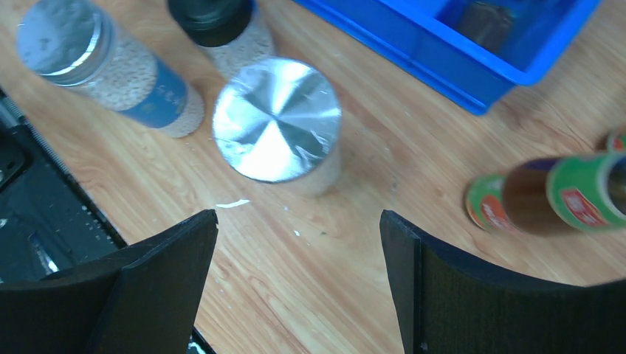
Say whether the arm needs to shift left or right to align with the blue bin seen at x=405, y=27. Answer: Right
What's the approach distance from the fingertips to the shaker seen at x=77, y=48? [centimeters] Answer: 10.1 centimeters
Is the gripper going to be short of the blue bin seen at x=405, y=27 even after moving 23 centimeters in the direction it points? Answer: No
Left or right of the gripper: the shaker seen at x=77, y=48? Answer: Left
